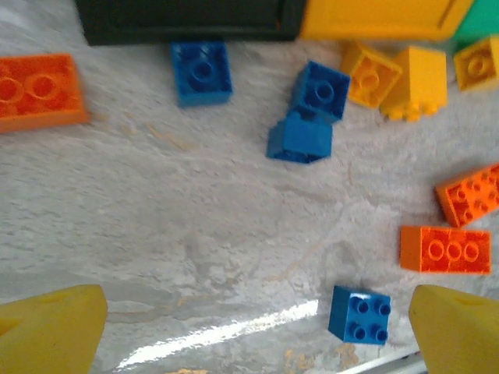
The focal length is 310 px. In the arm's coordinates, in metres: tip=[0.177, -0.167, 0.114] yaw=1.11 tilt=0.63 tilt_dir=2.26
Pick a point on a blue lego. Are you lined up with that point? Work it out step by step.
Blue lego: pixel (359, 312)
Spot straight below the gripper: (210, 263)
Error right in the image ~ 0.090 m
Error up in the image ~ -0.030 m
Image right, in the arm's axes = (cos(yaw), sin(yaw)) = (cos(1.11), sin(1.11)) = (0.445, 0.896)
Image up, in the arm's axes = (-sin(yaw), cos(yaw)) = (-0.896, 0.445)
Move = error right * image right + error up * image up = 0.090 * (0.445, 0.896) + (-0.030) * (-0.896, 0.445) = (0.067, 0.067) m
New position = tip + move = (0.177, -0.167) + (0.067, 0.067) = (0.244, -0.100) m
Distance to move = sqrt(0.067**2 + 0.067**2) = 0.095 m
Lined up (within 0.02 m)? 0.095 >= 0.02, so no
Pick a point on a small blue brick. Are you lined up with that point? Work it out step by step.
Small blue brick: pixel (203, 82)
Spot straight below the gripper: (210, 263)
Error right in the image ~ -0.009 m
Error up in the image ~ 0.106 m
Image right, in the arm's axes = (cos(yaw), sin(yaw)) = (cos(1.11), sin(1.11)) = (0.445, 0.896)
Image up, in the arm's axes = (-sin(yaw), cos(yaw)) = (-0.896, 0.445)
Move = error right * image right + error up * image up = -0.009 * (0.445, 0.896) + 0.106 * (-0.896, 0.445) = (-0.099, 0.039) m
New position = tip + move = (0.177, -0.167) + (-0.099, 0.039) = (0.078, -0.128) m
Distance to move = sqrt((-0.099)**2 + 0.039**2) = 0.106 m
Lined up (within 0.02 m)? 0.106 >= 0.02, so no
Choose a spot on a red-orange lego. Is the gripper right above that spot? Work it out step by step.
Red-orange lego: pixel (40, 91)
Spot straight below the gripper: (210, 263)
Error right in the image ~ -0.093 m
Error up in the image ~ 0.092 m
Image right, in the arm's axes = (cos(yaw), sin(yaw)) = (cos(1.11), sin(1.11)) = (0.445, 0.896)
Image up, in the arm's axes = (-sin(yaw), cos(yaw)) = (-0.896, 0.445)
Move = error right * image right + error up * image up = -0.093 * (0.445, 0.896) + 0.092 * (-0.896, 0.445) = (-0.124, -0.042) m
New position = tip + move = (0.177, -0.167) + (-0.124, -0.042) = (0.053, -0.209) m
Distance to move = sqrt((-0.124)**2 + (-0.042)**2) = 0.131 m
Lined up (within 0.02 m)? 0.131 >= 0.02, so no
